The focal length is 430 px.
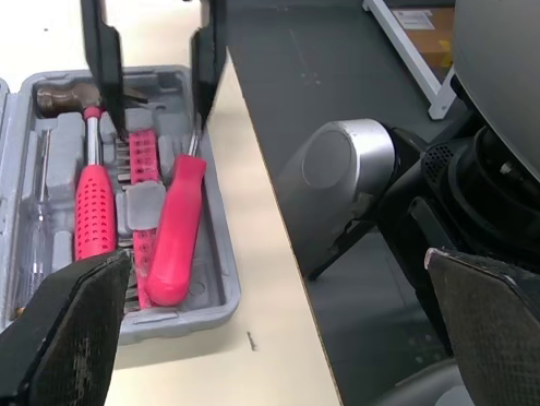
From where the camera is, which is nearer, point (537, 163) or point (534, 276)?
point (534, 276)

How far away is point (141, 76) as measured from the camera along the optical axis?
300 mm

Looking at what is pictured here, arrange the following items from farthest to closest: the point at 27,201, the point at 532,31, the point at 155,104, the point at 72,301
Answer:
the point at 155,104 > the point at 27,201 > the point at 532,31 > the point at 72,301

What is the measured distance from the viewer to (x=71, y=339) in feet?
0.210

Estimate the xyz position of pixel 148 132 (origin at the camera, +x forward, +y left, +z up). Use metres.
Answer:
(0.271, 0.077, 0.044)

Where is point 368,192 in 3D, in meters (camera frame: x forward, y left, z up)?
(0.380, -0.085, 0.008)

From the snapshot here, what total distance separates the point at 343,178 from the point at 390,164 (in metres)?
0.042

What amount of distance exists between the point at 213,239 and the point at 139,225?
1.60 inches

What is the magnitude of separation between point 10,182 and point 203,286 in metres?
0.124

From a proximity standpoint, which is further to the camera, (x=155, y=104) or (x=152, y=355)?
(x=155, y=104)

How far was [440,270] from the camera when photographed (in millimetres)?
98

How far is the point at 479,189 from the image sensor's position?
0.288 metres

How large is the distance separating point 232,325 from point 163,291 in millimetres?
42

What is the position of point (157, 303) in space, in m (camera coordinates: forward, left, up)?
(0.202, 0.054, -0.049)

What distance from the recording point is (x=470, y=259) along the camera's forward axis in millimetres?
90

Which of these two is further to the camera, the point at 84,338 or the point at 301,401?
the point at 301,401

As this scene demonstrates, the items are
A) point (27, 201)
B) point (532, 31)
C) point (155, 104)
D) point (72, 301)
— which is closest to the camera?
point (72, 301)

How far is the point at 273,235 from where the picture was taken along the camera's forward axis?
0.838 feet

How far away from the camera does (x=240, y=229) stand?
0.254 meters

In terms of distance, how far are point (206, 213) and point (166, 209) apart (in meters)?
0.027

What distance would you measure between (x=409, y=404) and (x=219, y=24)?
27.2cm

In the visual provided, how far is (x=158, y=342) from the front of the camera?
205 mm

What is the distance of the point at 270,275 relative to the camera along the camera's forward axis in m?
0.238
